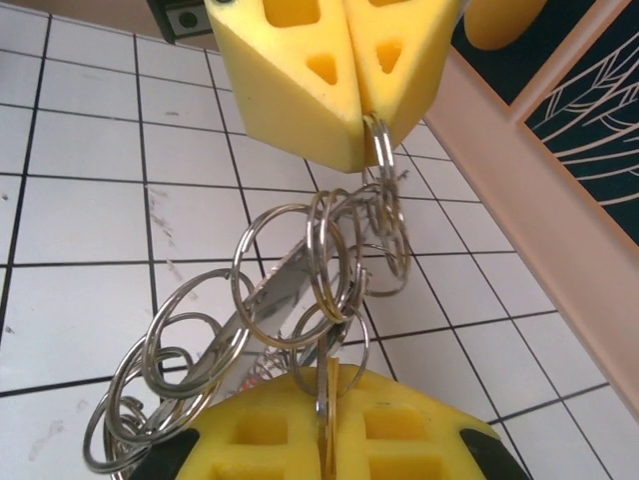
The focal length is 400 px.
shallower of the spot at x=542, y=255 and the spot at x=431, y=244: the spot at x=431, y=244
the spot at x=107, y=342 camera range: 11.4 in
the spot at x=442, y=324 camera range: 17.0 in
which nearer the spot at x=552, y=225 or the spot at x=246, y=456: the spot at x=246, y=456
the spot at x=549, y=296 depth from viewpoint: 22.2 in
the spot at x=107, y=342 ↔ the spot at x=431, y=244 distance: 15.1 in
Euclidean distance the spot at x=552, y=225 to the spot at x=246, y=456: 24.9 in
